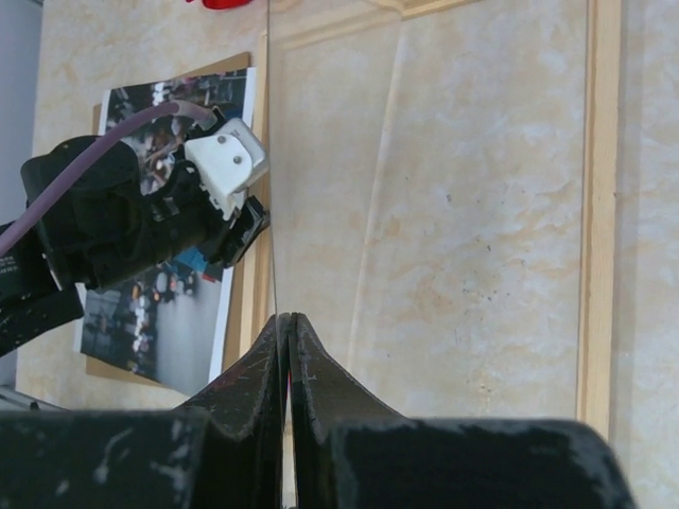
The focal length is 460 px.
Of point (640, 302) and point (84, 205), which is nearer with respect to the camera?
point (84, 205)

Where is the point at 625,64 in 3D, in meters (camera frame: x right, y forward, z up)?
(0.215, 0.362, 0.144)

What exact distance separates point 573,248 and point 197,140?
12.00 inches

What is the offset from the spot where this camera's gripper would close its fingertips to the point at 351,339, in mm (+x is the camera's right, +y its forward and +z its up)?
(27, 304, -62)

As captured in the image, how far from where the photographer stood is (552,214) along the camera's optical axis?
0.378m

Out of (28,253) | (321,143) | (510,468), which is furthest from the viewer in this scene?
(321,143)

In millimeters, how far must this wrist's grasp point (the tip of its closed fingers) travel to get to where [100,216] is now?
236

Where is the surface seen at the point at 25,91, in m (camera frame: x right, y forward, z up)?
(-0.582, 0.800, 0.303)

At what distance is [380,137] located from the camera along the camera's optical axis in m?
0.452

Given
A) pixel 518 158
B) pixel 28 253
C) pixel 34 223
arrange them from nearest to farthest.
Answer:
pixel 34 223
pixel 28 253
pixel 518 158

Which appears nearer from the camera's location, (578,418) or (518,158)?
(578,418)

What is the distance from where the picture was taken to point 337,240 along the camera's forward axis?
18.25 inches

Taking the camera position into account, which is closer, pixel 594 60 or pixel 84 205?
pixel 84 205

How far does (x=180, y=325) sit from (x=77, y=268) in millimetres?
241

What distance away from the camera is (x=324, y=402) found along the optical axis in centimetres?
7.7

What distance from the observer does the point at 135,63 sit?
25.18 inches

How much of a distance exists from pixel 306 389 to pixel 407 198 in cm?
36.5

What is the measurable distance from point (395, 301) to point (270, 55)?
0.315 m

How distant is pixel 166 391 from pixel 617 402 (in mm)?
480

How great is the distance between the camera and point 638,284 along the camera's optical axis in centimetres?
34.9

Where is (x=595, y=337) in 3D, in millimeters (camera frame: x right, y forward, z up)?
(192, 359, -63)

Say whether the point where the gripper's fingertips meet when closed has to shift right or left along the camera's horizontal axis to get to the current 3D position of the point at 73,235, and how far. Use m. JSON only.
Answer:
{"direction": "left", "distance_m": 0.175}

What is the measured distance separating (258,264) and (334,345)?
0.417 feet

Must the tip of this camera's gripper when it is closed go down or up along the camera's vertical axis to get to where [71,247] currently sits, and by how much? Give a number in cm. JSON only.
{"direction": "up", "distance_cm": 2.7}

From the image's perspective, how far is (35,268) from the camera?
30.7cm

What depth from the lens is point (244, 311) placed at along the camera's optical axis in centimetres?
51.6

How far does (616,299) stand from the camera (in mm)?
354
